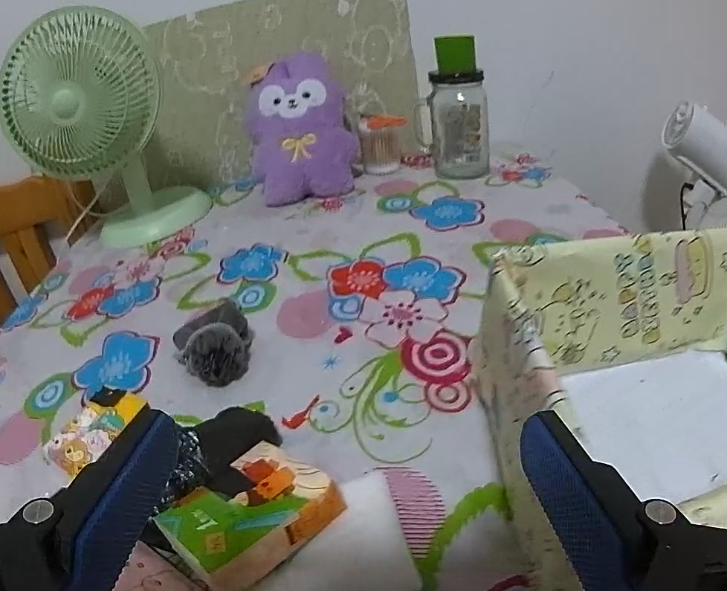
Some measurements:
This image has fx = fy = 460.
Q: Looking at this photo, is the spot at (241, 1) or the spot at (11, 493) farther from where the picture was taken?
A: the spot at (241, 1)
Q: At what distance from the camera does the spot at (77, 133) appear? (Unit: meters) No need to be exact.
A: roughly 0.42 m
Q: Which has more distance from the camera: the spot at (369, 225) or the spot at (258, 105)?
A: the spot at (258, 105)
Q: Compare the depth of the spot at (690, 15) and the spot at (463, 343); which is closer to the camera?
A: the spot at (463, 343)
